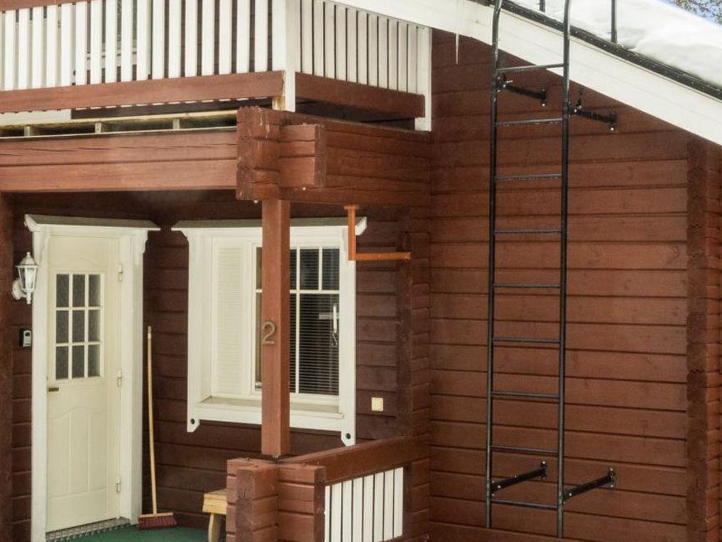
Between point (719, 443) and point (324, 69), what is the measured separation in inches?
127

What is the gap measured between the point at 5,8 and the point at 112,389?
9.95ft

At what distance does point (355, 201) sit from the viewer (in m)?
7.54

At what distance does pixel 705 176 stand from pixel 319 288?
111 inches

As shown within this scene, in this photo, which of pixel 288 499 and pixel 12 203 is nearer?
pixel 288 499

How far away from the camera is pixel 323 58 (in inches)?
287

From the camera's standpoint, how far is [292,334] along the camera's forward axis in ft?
29.7

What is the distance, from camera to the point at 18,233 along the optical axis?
8514 mm

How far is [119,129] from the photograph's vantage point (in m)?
7.93

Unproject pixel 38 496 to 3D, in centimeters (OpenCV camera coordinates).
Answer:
(-230, 161, 867)

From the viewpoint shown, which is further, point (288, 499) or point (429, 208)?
point (429, 208)

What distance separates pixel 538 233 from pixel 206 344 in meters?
3.02

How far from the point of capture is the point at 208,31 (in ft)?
23.6

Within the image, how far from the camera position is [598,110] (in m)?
7.86

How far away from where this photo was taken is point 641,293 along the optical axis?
7685mm

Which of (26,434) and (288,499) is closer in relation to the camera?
(288,499)

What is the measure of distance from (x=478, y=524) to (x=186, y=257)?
9.91 feet

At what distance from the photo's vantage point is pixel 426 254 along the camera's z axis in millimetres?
8353

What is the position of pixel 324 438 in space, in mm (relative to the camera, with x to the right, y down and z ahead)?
(-265, 1198, 8881)

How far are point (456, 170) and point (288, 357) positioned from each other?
1.76 metres

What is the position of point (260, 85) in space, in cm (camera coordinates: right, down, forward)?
(-58, -107, 708)
